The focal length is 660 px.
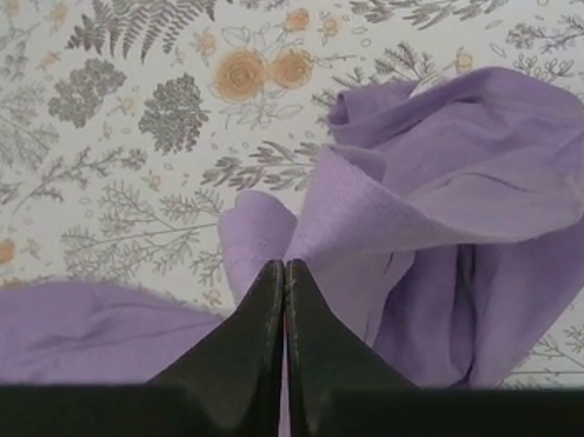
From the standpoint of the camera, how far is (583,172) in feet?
1.175

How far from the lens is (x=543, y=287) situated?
0.370 meters

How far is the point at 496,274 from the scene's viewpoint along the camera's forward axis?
1.214ft

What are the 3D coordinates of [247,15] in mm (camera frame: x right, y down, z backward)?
(-33, -153, -489)

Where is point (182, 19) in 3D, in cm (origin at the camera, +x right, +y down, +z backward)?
(-8.6, -15.7, -51.1)

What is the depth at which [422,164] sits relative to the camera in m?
0.377

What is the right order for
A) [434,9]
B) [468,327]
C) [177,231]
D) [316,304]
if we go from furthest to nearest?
1. [177,231]
2. [434,9]
3. [468,327]
4. [316,304]

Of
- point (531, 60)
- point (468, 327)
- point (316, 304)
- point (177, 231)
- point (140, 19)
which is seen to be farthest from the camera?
point (140, 19)

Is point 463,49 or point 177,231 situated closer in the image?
point 463,49

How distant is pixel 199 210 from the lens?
0.471 m

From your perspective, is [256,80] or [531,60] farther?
[256,80]

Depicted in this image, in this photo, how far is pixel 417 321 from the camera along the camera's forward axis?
365 mm

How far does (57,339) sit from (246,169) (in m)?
0.192

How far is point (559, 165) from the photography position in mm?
360

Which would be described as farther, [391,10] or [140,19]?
[140,19]

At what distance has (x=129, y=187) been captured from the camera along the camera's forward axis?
49.6 cm

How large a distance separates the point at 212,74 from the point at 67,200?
0.152 meters

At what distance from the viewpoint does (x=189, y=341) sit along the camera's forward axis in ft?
1.486

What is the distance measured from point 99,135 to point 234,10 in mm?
145

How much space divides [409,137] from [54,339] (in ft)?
0.990

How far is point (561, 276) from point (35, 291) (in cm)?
37.6

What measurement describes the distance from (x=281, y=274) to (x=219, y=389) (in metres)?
0.058

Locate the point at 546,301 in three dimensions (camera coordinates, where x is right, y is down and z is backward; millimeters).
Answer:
(143, 46, -369)
